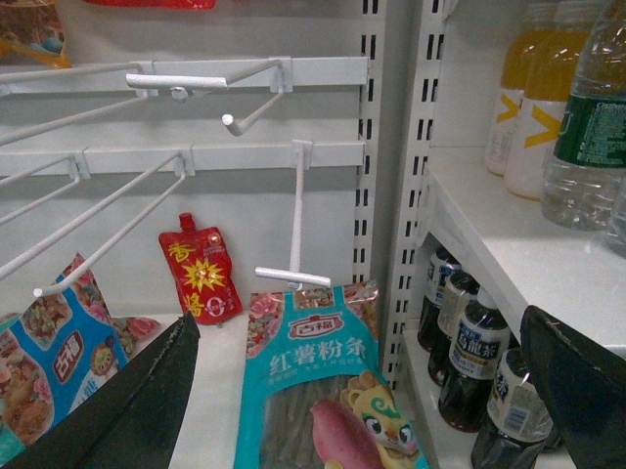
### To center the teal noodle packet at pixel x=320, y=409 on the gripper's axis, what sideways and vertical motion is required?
0.8 centimetres to the left, 29.6 centimetres down

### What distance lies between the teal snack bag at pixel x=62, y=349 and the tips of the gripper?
32.6 centimetres

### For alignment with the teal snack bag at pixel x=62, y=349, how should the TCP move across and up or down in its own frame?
22.3 centimetres to the left, 17.2 centimetres down

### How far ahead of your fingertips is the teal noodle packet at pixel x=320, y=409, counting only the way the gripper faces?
19.6 centimetres

